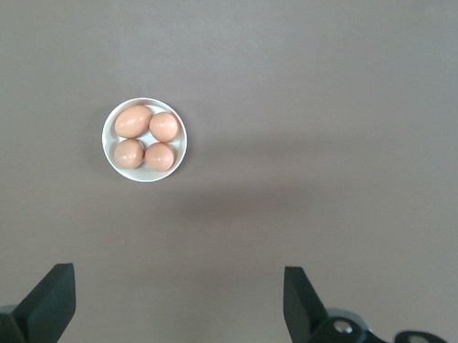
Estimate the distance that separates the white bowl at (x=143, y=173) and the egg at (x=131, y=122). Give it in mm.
75mm.

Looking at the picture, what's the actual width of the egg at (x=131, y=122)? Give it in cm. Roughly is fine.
5cm.

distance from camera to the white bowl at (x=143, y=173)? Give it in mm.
513mm.

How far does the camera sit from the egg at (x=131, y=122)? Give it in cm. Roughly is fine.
50cm.

